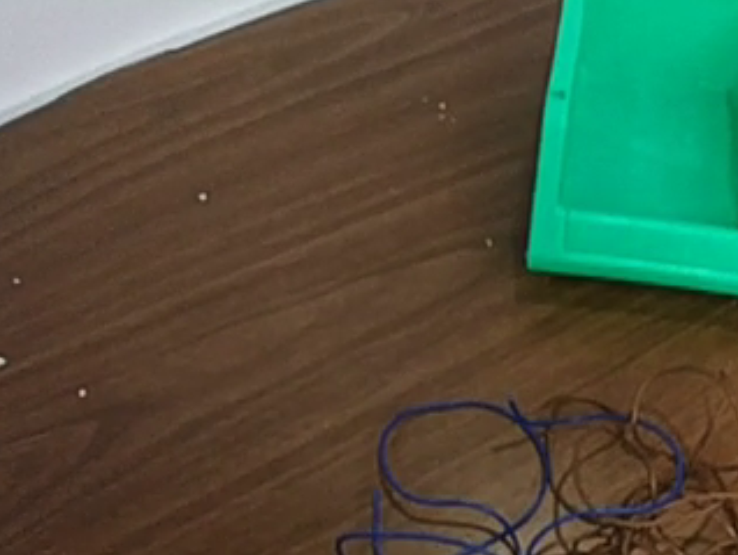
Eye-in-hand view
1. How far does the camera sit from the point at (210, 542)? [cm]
Its depth is about 30.6 centimetres.
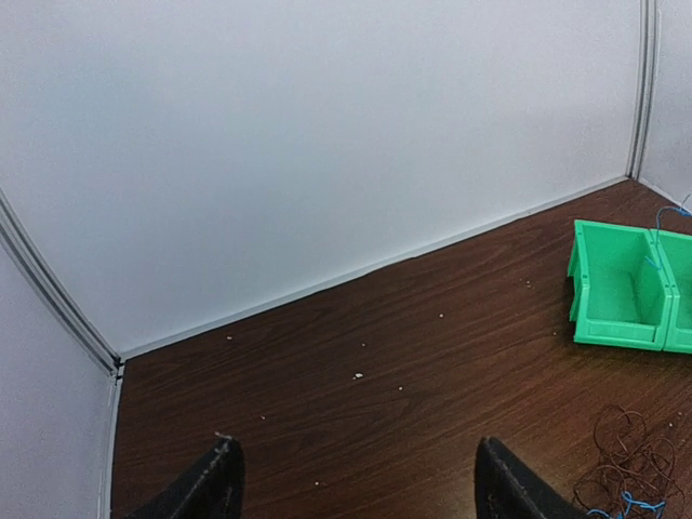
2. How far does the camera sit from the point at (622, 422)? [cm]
Its depth is about 29.9 centimetres.
